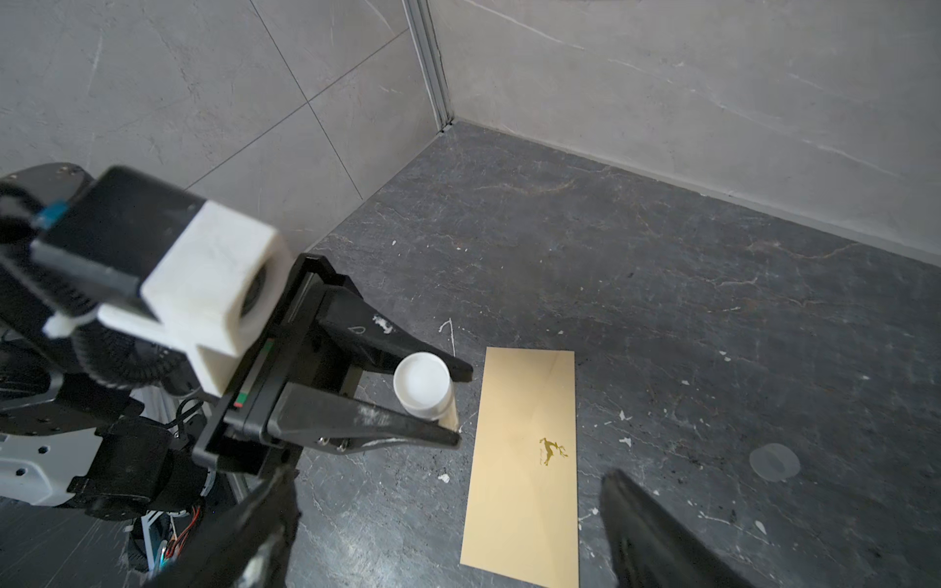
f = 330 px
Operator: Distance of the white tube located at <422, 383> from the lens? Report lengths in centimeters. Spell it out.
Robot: Fourteen centimetres
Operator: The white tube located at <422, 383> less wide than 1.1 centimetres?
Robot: No
